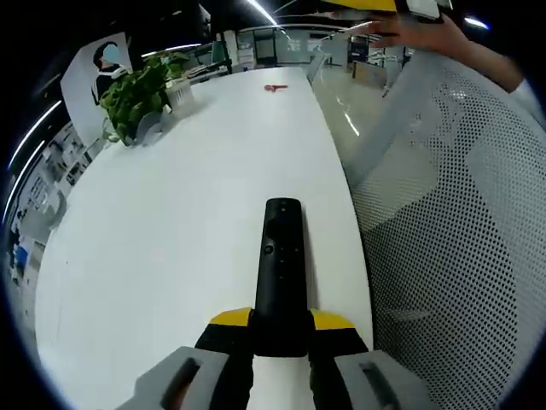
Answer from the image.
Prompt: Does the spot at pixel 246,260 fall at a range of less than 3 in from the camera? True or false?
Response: false

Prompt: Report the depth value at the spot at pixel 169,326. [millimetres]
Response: 134 mm

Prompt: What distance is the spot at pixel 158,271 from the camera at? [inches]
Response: 6.7 in

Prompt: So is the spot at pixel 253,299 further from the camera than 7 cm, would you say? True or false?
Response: true

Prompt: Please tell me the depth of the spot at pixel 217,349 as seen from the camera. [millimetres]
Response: 60 mm

